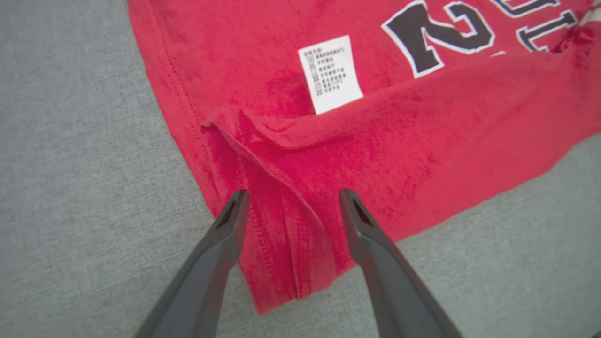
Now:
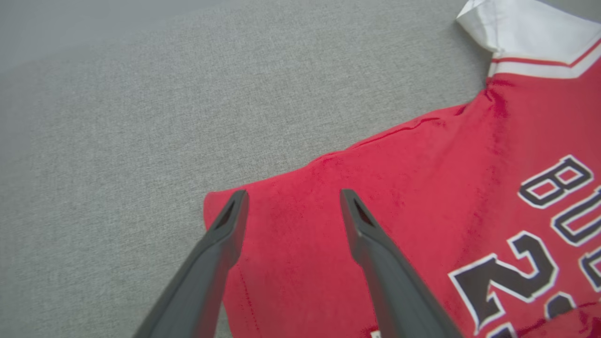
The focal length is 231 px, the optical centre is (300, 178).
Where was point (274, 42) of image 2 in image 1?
out of view
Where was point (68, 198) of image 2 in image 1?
out of view
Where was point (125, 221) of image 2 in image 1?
[57, 124]
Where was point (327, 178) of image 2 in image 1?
hidden
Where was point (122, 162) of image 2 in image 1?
[50, 55]
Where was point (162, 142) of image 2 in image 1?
[99, 30]
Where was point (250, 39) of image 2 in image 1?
out of view
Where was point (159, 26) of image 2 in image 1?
out of view
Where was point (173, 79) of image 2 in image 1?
out of view
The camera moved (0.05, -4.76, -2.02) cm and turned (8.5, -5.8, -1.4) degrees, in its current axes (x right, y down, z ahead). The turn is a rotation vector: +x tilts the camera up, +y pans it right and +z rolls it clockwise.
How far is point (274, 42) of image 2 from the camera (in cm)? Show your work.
Same point in image 1: out of view, so can't triangulate
Depth ~ 22.6 cm
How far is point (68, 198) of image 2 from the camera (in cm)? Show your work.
Same point in image 1: out of view, so can't triangulate
Depth ~ 17.6 cm
